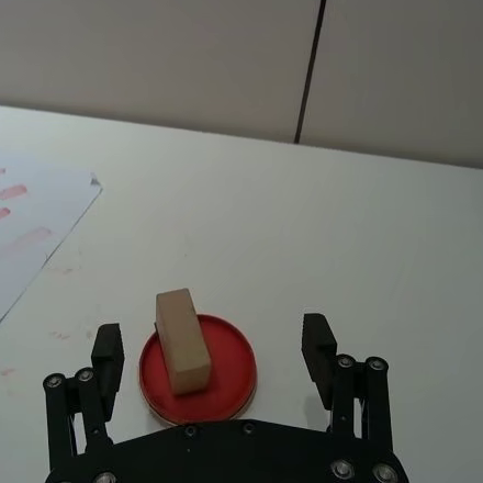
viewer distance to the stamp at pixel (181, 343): 211 millimeters.
